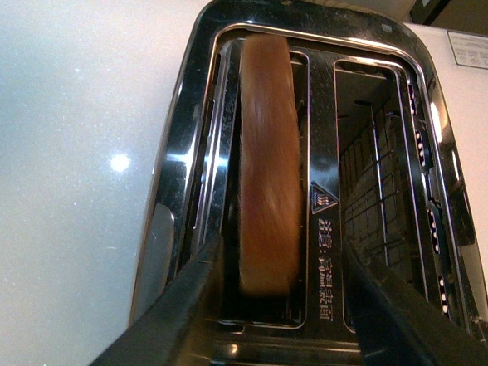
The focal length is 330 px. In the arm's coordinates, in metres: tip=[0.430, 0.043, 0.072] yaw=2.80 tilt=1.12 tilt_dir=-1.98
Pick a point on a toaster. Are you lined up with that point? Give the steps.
Toaster: at (323, 26)
Spot straight below the gripper: (275, 257)
Gap right in the picture ≈ 0.033 m
Gap up in the picture ≈ 0.144 m
Picture right, in the arm's axes = (cos(yaw), sin(yaw)) = (cos(2.80), sin(2.80)) = (-0.942, 0.335)
Picture up, in the arm's axes = (-sin(yaw), cos(yaw)) = (-0.335, -0.942)
Move = gap right * picture right + gap up * picture up = 0.033 * (-0.942, 0.335) + 0.144 * (-0.335, -0.942) = (-0.079, -0.125) m
Goal = tip + move = (0.430, 0.043) + (-0.079, -0.125) = (0.351, -0.082) m
Distance to move = sqrt((-0.079)^2 + (-0.125)^2) = 0.148 m
Lined up (within 0.02 m)? 0.148 >= 0.02, so no
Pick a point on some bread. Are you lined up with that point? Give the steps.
Bread: at (270, 158)
Spot straight below the gripper: (275, 257)
Gap right in the picture ≈ -0.003 m
Gap up in the picture ≈ 0.031 m
Picture right, in the arm's axes = (cos(yaw), sin(yaw)) = (cos(2.80), sin(2.80)) = (-0.942, 0.335)
Picture up, in the arm's axes = (-sin(yaw), cos(yaw)) = (-0.335, -0.942)
Move = gap right * picture right + gap up * picture up = -0.003 * (-0.942, 0.335) + 0.031 * (-0.335, -0.942) = (-0.008, -0.030) m
Goal = tip + move = (0.430, 0.043) + (-0.008, -0.030) = (0.422, 0.013) m
Distance to move = sqrt((-0.008)^2 + (-0.030)^2) = 0.031 m
Lined up (within 0.02 m)? 0.031 >= 0.02, so no
